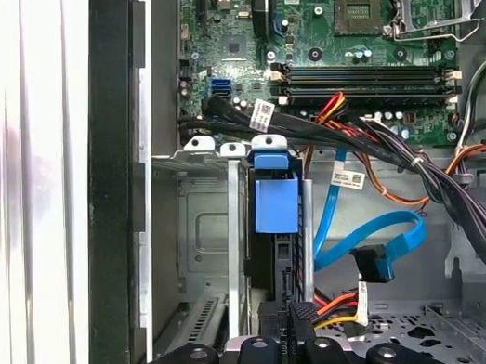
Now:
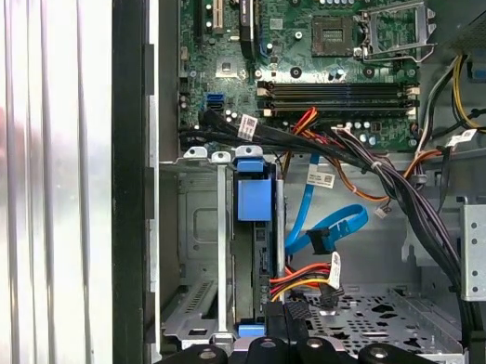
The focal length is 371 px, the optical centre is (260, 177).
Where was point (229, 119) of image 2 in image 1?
[238, 107]
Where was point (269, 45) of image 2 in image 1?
[285, 22]
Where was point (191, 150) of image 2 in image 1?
[194, 141]
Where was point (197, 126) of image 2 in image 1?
[200, 116]
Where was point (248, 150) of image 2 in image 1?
[268, 141]
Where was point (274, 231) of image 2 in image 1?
[300, 245]
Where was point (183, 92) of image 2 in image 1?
[183, 77]
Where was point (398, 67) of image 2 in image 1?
[435, 48]
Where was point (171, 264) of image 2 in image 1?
[169, 280]
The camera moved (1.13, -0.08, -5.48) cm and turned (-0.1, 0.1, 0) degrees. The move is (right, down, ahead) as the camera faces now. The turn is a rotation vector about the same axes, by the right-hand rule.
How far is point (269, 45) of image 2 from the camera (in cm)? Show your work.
Match in image 1: (285, 22)
Lens distortion: small
With the camera's turn undone = (285, 22) rotated by (0.1, -0.1, 0) degrees = (284, 21)
Shift in y = 21 − 45 = -24 px
Pixels from centre = 21 − 177 = -156 px
Depth = (focal length × move down − pixels from centre × move ahead) ÷ shift = (371 × (-0.08) − (-156) × (-5.48)) ÷ (-24) = (-29.68 − 854.88) ÷ (-24) = -884.56 ÷ (-24) = 36.9 cm
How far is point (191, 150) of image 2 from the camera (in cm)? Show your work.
Match in image 1: (194, 141)
Lens distortion: small
With the camera's turn undone = (194, 141) rotated by (0.1, -0.1, 0) degrees = (193, 140)
Shift in y = 140 − 150 = -10 px
Pixels from centre = 140 − 177 = -37 px
Depth = (focal length × move down − pixels from centre × move ahead) ÷ shift = (371 × (-0.08) − (-37) × (-5.48)) ÷ (-10) = (-29.68 − 202.76) ÷ (-10) = -232.44 ÷ (-10) = 23.2 cm
